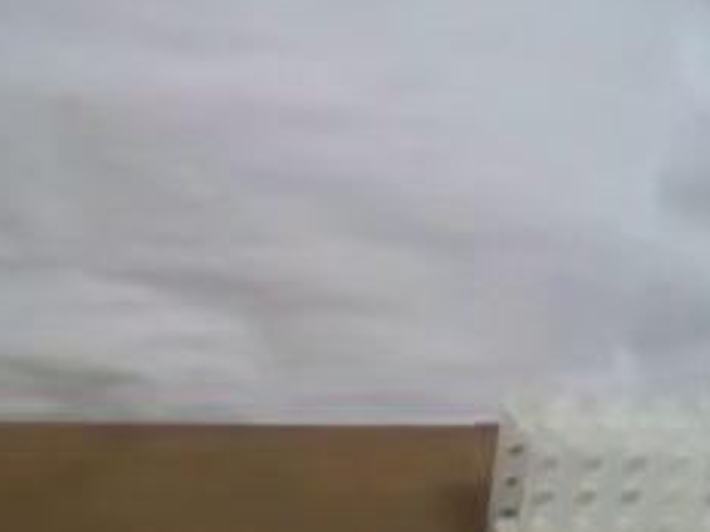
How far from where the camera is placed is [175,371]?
2.139 ft

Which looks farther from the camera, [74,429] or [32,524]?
[74,429]

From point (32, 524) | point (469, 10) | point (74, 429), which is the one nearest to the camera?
point (32, 524)

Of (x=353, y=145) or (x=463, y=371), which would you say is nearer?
(x=353, y=145)

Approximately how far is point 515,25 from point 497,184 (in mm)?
97

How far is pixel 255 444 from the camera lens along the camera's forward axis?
25.29 inches

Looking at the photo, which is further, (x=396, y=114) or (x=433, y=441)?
(x=433, y=441)

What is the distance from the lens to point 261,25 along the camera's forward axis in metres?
0.583

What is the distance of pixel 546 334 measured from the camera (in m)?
0.679

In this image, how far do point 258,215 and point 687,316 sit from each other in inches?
11.73

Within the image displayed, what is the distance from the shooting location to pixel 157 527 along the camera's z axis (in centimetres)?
54.5

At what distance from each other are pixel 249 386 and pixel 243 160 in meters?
0.156

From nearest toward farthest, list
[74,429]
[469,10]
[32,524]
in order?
[32,524] → [469,10] → [74,429]

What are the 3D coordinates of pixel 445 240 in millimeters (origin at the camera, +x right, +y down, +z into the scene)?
(56, -16, 646)

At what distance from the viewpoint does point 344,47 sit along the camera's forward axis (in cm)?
59.4

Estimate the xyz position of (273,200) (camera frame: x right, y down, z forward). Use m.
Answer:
(-0.052, -0.041, 0.620)

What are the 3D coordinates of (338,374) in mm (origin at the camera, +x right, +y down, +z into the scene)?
(-13, 73, 669)

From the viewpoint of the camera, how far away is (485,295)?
66.3 cm

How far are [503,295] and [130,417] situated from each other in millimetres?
262

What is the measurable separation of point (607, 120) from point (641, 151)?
1.22 inches

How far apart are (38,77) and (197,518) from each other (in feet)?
0.900

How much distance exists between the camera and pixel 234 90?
0.593 metres

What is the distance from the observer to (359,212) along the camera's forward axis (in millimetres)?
631
